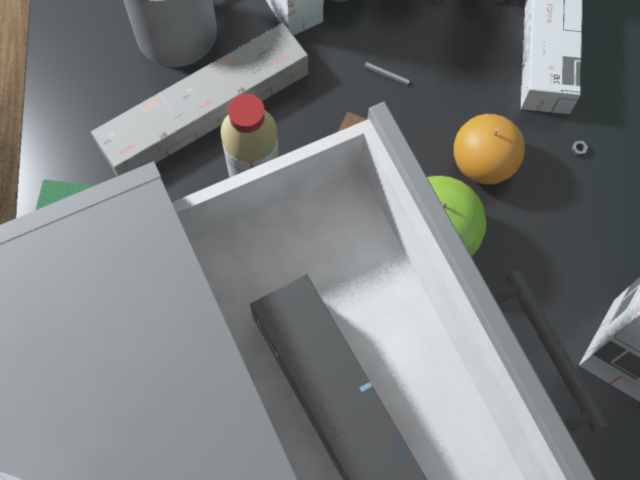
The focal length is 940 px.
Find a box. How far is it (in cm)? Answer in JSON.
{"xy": [201, 101], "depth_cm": 88.1}
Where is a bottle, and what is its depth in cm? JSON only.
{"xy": [248, 135], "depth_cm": 79.0}
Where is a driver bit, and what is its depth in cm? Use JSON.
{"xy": [387, 74], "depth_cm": 92.9}
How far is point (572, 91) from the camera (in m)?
0.885
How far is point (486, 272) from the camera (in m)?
0.865
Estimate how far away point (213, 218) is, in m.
0.652
